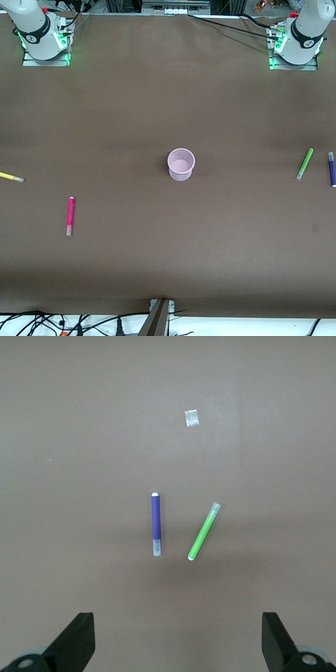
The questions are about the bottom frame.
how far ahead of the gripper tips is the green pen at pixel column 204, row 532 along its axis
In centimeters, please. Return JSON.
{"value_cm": 42.2}
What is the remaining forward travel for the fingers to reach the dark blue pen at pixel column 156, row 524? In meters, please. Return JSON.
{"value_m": 0.423}
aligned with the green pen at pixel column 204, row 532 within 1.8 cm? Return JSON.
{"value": false}
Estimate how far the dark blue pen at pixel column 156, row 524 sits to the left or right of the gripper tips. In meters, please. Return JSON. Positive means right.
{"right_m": -0.073}
